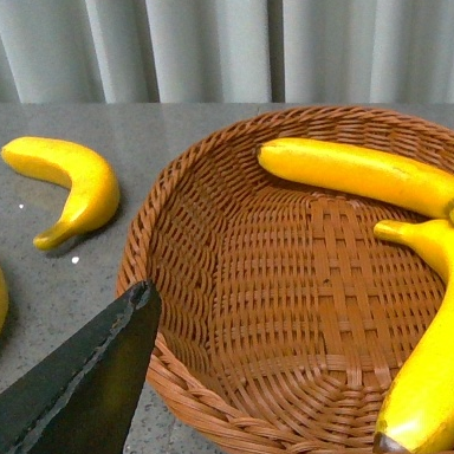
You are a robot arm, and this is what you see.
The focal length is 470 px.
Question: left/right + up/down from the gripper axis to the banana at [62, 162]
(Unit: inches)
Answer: 8.6 left, then 4.9 down

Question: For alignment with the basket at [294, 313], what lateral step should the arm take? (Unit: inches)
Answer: 0.4 left

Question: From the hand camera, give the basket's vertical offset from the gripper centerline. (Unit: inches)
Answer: 5.8 down

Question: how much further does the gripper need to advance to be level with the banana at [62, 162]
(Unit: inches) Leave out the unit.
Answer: 11.6

